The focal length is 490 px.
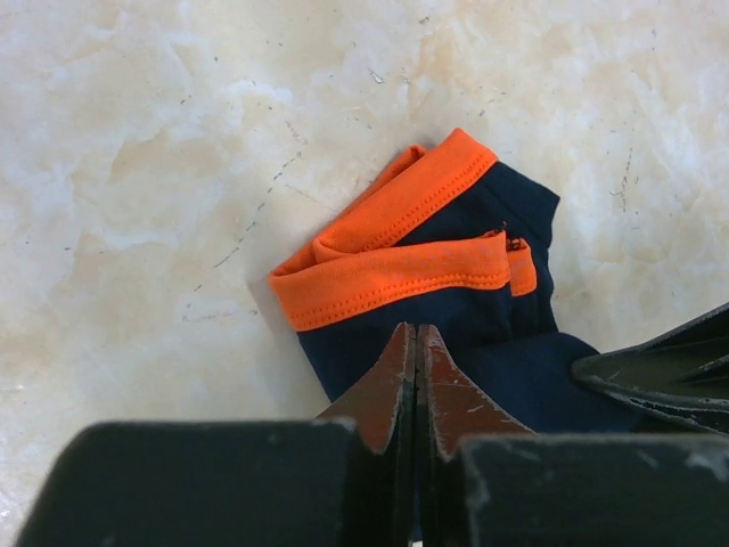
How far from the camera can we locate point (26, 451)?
150 mm

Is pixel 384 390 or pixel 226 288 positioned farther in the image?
pixel 226 288

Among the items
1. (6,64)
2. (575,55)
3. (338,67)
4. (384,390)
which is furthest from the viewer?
(575,55)

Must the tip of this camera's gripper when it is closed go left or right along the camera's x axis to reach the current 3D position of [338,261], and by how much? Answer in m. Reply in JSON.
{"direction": "left", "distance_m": 0.024}

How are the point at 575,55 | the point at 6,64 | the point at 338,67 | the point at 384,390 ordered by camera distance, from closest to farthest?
the point at 384,390 → the point at 6,64 → the point at 338,67 → the point at 575,55

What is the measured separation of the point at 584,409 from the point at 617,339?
73 millimetres

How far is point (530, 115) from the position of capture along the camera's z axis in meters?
0.21

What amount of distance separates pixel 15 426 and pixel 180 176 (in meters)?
0.09

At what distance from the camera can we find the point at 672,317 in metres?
0.24

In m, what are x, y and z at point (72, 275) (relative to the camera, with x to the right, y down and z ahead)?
(-0.086, 0.001, 0.154)

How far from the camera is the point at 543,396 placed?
0.17m

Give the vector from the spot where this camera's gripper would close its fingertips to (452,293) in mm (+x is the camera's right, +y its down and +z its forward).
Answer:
(15, -12, 19)

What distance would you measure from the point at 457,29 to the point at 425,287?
111mm

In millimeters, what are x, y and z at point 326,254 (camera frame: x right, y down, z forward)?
(-12, -6, 167)

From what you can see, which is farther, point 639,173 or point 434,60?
point 639,173

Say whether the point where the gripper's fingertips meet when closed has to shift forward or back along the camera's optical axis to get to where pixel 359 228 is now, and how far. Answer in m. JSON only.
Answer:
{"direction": "forward", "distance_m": 0.023}

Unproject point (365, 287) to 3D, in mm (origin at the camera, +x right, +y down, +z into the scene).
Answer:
(1, 5, 160)

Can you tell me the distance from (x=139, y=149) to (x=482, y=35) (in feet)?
0.46

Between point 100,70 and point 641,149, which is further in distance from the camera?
point 641,149

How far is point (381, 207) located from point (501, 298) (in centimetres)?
5.3

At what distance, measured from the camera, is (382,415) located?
0.08 metres

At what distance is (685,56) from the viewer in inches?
9.55

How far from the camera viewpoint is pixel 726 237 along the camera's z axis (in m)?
0.25

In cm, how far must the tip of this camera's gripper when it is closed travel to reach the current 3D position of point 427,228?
4.6

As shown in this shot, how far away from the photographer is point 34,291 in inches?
5.95

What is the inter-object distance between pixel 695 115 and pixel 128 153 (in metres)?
0.27

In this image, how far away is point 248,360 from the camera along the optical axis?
170 mm
